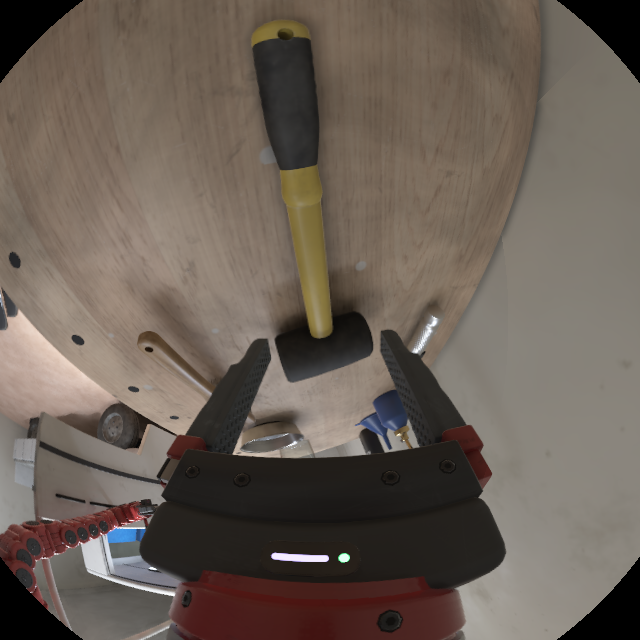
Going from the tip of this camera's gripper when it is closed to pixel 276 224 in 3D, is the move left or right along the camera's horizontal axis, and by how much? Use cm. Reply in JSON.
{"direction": "left", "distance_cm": 3.7}

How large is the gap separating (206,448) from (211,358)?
0.215m

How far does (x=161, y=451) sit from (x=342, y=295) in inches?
59.00

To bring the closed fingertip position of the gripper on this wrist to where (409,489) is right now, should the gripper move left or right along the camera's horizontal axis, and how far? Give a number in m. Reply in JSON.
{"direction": "right", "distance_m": 0.017}

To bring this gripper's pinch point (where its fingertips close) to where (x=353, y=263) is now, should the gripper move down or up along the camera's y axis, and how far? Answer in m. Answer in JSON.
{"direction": "up", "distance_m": 0.073}

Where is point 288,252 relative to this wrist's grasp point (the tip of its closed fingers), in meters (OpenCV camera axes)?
(-0.030, -0.075, 0.031)

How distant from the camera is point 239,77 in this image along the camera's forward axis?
8.5 centimetres

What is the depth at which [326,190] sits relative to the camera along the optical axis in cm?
16.6

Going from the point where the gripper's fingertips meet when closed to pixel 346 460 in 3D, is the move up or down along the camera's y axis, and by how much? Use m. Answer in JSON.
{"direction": "down", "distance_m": 0.019}

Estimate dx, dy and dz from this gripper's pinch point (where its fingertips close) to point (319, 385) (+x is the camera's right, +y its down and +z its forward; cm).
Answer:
(-0.4, 9.8, 24.4)

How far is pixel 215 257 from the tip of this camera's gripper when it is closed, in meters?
0.112

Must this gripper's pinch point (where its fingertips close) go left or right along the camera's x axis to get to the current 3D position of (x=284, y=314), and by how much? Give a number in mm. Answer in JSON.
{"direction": "left", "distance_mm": 41}

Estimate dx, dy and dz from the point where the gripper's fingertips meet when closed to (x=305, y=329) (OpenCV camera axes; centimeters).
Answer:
(-1.8, -0.8, 8.5)

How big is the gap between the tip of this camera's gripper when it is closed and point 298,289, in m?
0.085

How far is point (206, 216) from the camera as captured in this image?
0.151m

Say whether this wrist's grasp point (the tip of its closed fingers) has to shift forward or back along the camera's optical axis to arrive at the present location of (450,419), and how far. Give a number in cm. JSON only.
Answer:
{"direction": "back", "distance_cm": 9.4}

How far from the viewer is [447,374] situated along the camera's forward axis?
19.28 inches

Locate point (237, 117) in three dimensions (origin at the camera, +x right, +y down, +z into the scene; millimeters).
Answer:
(-52, -127, 106)

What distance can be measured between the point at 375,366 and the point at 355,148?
36.1 centimetres

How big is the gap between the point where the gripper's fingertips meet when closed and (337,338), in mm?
78
